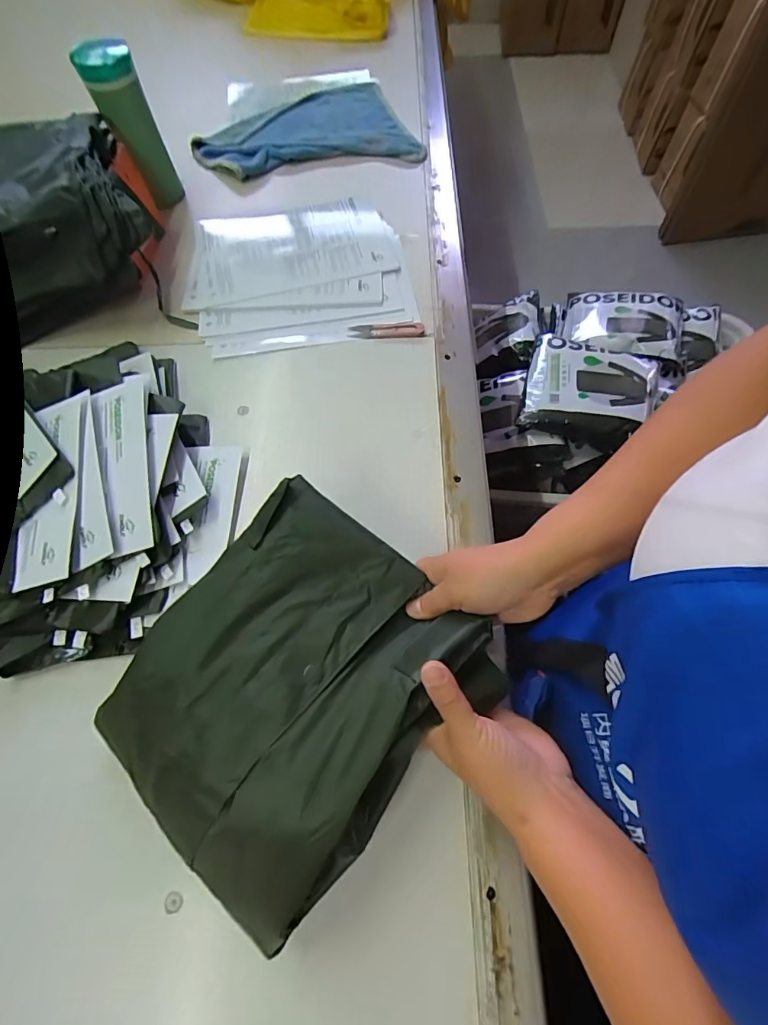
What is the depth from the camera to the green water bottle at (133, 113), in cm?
65.1
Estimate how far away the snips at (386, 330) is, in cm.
60.8
